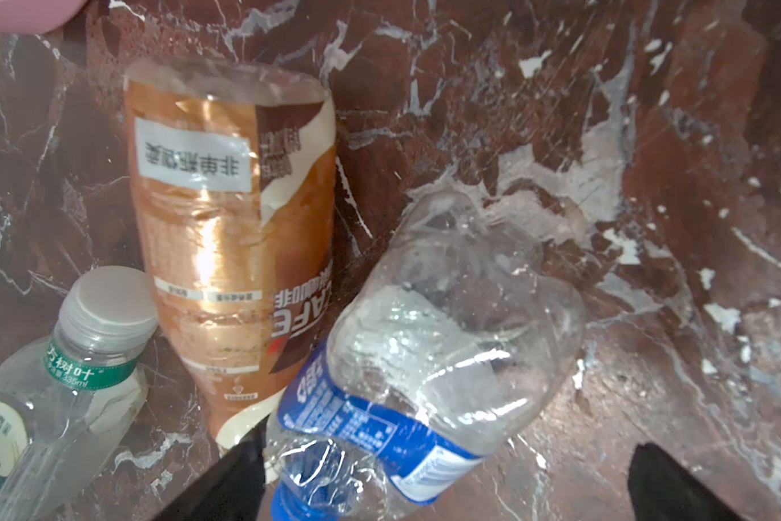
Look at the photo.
If the robot picked up the orange-brown bottle seen at [234, 250], it would carry it to the crushed blue-labelled bottle seen at [422, 370] by moving it to the right in the frame.
The crushed blue-labelled bottle seen at [422, 370] is the target; the vertical direction the orange-brown bottle seen at [234, 250] needs to travel in the image is down.
